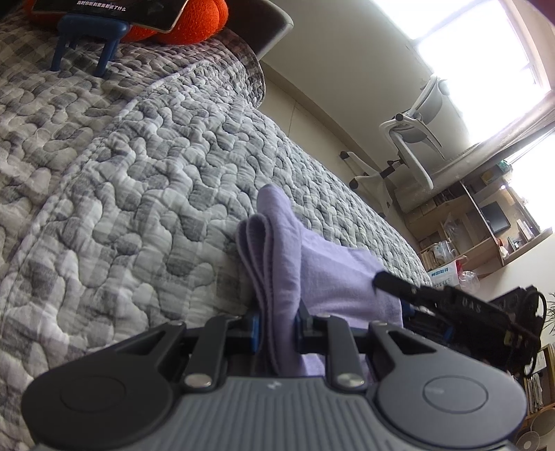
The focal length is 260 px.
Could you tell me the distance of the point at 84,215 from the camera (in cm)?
11.2

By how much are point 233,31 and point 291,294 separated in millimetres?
558

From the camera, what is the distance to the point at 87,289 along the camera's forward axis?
0.10 meters

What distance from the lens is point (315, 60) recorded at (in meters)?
1.58

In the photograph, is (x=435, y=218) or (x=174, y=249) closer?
(x=174, y=249)

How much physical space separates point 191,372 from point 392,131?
1743mm

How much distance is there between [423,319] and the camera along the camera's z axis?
208mm

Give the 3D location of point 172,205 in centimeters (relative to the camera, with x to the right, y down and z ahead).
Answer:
(-6.3, -2.5, 15.3)

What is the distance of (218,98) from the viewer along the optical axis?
0.893 ft

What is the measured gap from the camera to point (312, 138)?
162.7 cm

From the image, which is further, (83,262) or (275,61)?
(275,61)

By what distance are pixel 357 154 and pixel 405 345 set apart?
7.512 ft

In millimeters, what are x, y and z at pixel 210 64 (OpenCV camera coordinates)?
(-93, -267, 309)

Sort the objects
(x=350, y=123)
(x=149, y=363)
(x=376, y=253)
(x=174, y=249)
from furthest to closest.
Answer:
(x=350, y=123)
(x=376, y=253)
(x=174, y=249)
(x=149, y=363)

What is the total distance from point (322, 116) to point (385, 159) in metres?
0.71

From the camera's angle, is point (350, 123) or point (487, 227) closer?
point (487, 227)

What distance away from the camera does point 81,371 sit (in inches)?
2.12

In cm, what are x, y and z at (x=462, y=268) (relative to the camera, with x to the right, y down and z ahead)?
(145.6, 18.3, 161.2)

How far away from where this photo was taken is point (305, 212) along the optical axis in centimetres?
25.7

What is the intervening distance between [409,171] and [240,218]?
2.39 meters

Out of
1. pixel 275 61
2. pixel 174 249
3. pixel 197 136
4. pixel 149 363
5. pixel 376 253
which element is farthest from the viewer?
pixel 275 61

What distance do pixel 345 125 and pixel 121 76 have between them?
2116 mm

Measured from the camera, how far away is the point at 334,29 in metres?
1.37
